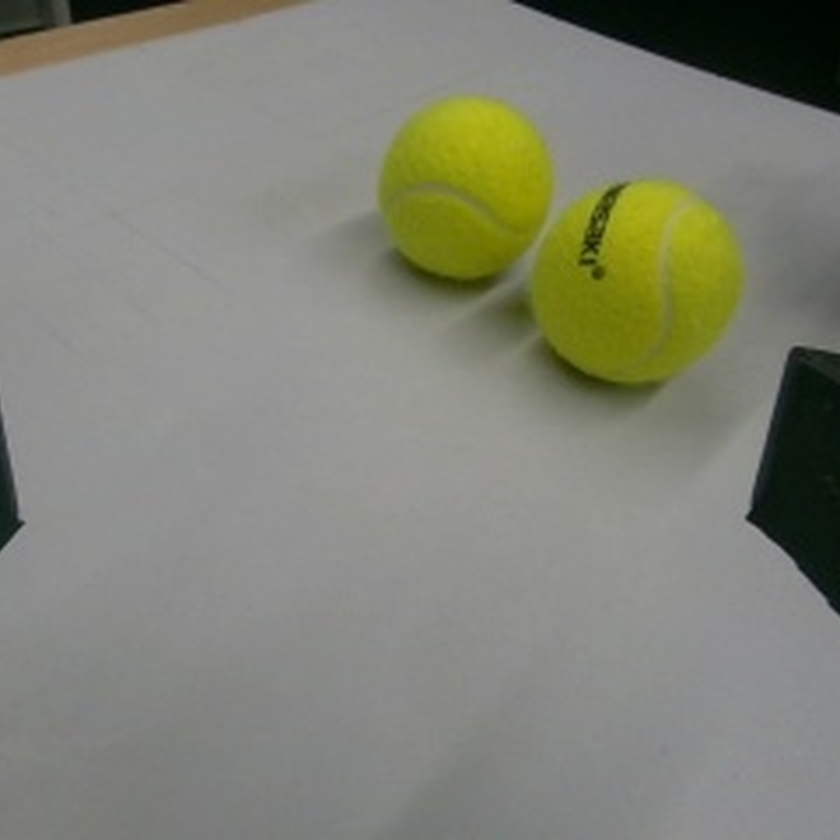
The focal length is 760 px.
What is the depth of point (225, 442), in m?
0.230
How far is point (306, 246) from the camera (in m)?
0.312
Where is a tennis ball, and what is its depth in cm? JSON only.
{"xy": [467, 166], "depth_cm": 25.8}
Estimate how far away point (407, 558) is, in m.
0.206
